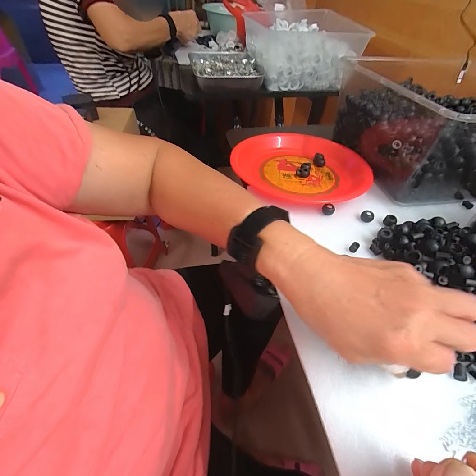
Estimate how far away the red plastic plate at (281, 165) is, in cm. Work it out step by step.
Edges: (231, 167), (371, 168)
True size ≈ 25.1 cm
Apparent size = sqrt((371 - 231)^2 + (168 - 167)^2) = 140 px
Focal length ≈ 260 px
Distance from the camera = focal length * true size / apparent size = 260 * 25.1 / 140 = 46.6 cm
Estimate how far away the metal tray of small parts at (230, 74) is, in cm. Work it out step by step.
Edges: (193, 73), (263, 74)
True size ≈ 20.9 cm
Apparent size = sqrt((263 - 193)^2 + (74 - 73)^2) = 70 px
Distance from the camera = focal length * true size / apparent size = 260 * 20.9 / 70 = 77.6 cm
